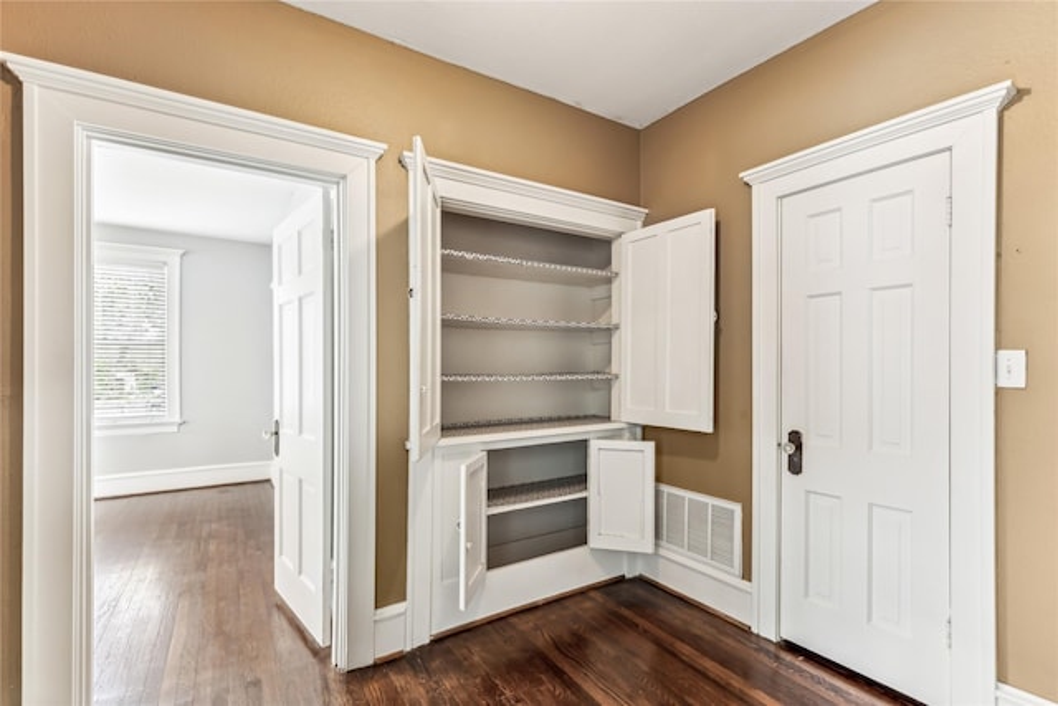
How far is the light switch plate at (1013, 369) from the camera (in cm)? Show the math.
Edges: (1011, 349), (1011, 389)
True span: about 13.7 cm
Apparent span = 389 - 349 = 40 px
Focal length: about 510 px
Depth = focal length * true span / apparent span = 510 * 13.7 / 40 = 174.7 cm
